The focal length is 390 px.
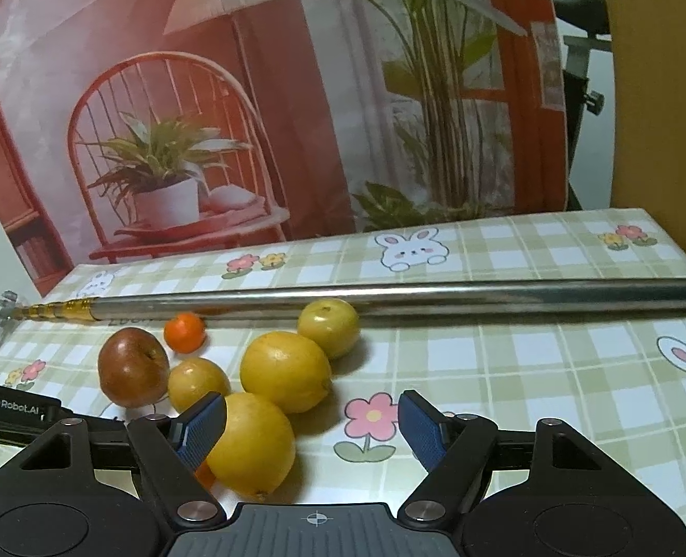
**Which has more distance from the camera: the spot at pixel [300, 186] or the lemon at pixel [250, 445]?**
the spot at pixel [300, 186]

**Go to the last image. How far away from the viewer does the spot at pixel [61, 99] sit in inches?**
21.1 inches

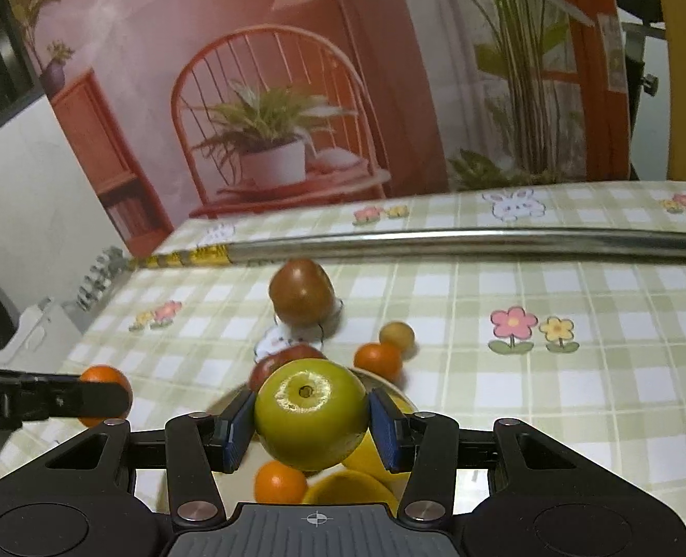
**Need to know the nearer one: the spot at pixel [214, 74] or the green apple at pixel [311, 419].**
the green apple at pixel [311, 419]

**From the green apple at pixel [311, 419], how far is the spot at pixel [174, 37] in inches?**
30.7 inches

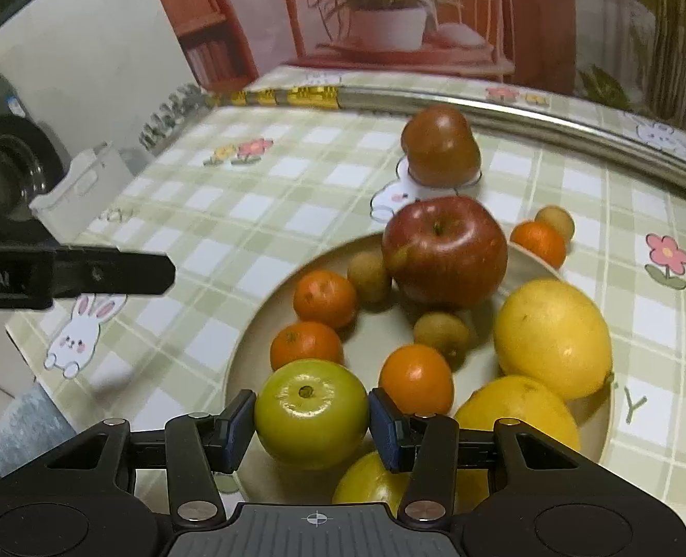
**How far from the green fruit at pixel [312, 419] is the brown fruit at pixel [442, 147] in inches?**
8.6 inches

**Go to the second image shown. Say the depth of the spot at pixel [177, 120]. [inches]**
28.4 inches

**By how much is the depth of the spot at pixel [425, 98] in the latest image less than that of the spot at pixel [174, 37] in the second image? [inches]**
9.3 inches

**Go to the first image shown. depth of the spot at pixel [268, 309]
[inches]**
13.3 inches

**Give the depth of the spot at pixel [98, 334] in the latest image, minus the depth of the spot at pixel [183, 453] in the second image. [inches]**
8.0 inches

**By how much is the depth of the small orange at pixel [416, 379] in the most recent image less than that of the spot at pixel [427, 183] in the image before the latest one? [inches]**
22.7 inches

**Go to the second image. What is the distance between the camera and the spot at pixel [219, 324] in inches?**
16.7 inches

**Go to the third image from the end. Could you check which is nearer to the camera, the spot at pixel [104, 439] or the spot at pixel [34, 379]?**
the spot at pixel [104, 439]

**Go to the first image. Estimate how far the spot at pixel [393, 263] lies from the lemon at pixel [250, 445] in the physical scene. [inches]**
9.9 inches

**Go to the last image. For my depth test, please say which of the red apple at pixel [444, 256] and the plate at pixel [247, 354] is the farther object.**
the plate

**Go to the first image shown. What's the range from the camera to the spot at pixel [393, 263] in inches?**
15.5 inches

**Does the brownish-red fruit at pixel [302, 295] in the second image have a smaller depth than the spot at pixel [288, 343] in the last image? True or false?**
false

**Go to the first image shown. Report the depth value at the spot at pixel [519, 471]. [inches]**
6.7 inches

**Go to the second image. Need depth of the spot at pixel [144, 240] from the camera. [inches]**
36.7 inches

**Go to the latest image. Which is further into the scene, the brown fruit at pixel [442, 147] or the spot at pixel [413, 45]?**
the spot at pixel [413, 45]

